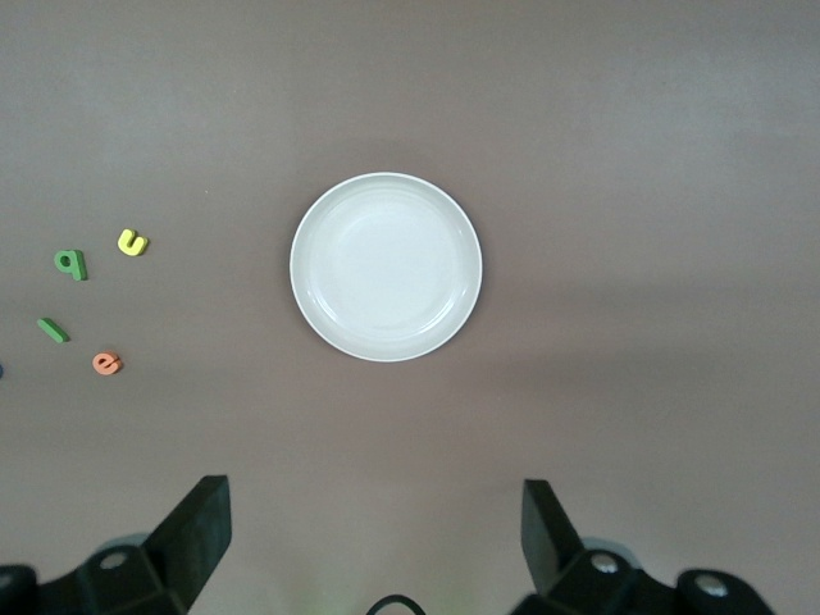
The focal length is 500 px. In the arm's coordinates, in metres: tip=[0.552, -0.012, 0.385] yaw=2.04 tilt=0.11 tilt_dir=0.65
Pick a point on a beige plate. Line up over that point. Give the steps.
Beige plate: at (385, 268)
Going straight down, the gripper lands at: (392, 287)
Gap right in the picture: about -0.007 m
Gap up in the picture: about 0.022 m
Picture right, in the arm's axes = (cos(yaw), sin(yaw)) = (cos(2.04), sin(2.04)) = (-0.452, 0.892)
Picture up, in the arm's axes = (-sin(yaw), cos(yaw)) = (-0.892, -0.452)
Move = gap right * picture right + gap up * picture up = -0.007 * (-0.452, 0.892) + 0.022 * (-0.892, -0.452) = (-0.016, -0.016) m
New position = tip + move = (0.552, -0.012) + (-0.016, -0.016) = (0.536, -0.028) m
Length of the move = sqrt((-0.016)^2 + (-0.016)^2) = 0.023 m
Already lined up (within 0.02 m)? 0.023 >= 0.02, so no
